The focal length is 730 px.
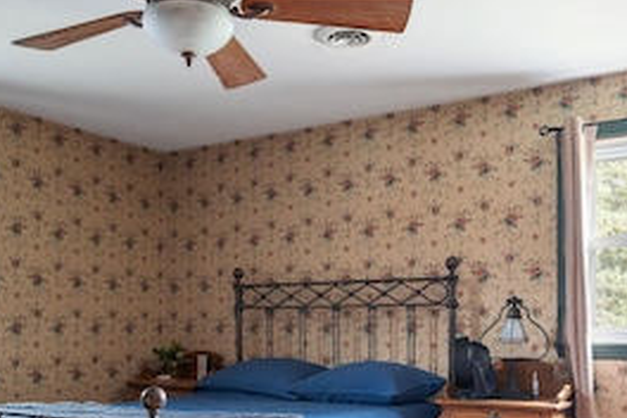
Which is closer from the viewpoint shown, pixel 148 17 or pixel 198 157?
pixel 148 17

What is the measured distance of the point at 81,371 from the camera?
4.34 m

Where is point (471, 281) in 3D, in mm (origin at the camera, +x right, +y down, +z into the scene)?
(835, 391, 3814)

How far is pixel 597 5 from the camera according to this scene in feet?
9.39

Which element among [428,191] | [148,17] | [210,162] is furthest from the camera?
[210,162]

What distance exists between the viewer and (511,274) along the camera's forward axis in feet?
12.1

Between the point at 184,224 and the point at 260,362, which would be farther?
the point at 184,224

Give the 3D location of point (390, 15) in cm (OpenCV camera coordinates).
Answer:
(23, -56, 224)

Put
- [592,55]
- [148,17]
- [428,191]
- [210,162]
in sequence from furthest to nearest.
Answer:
[210,162] > [428,191] > [592,55] > [148,17]

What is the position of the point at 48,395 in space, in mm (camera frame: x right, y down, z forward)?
(-1529, 1084, 4142)

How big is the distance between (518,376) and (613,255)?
2.46 feet

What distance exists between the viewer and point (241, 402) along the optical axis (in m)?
3.67

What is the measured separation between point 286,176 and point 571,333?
2.01 meters

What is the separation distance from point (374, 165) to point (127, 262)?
1738 millimetres

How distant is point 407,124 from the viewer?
4.16 m

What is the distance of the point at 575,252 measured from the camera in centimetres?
342

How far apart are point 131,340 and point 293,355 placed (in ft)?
3.62

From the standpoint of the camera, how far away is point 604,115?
3574 millimetres

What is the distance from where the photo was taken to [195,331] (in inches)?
190

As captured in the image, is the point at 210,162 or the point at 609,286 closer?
the point at 609,286

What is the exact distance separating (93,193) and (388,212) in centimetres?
184

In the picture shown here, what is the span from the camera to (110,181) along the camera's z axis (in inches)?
187

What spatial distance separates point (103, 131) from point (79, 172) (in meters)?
0.31
